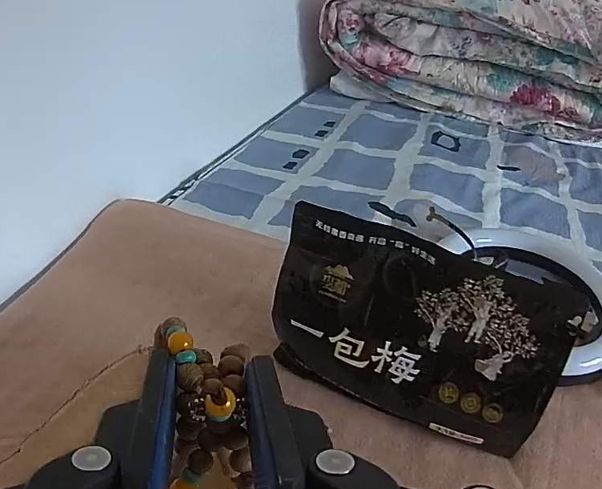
[request] Distance, the point at <379, 325> to the point at <68, 318>? (in centimeters)
[reply] 30.6 cm
[request] Next: depth of the point at <354, 171> minus depth of the point at <379, 325>. (in centimeters)
[reply] 41.3 cm
[request] which of the point at <451, 459> and the point at <68, 318> does the camera see from farther away
[reply] the point at <68, 318>
[request] Assess if the point at <201, 25> is at a larger distance from the camera than the point at <289, 302>.
[reply] yes
[request] Depth to the point at <262, 284>, please. (in centimeters)
[reply] 52.1 cm
[request] The point at <201, 25> and the point at <354, 171>: distance? (in centimeters)
[reply] 33.1 cm
[request] Between the point at <289, 302> and the point at <451, 459>, what's the distance? (in centimeters)
[reply] 18.8 cm
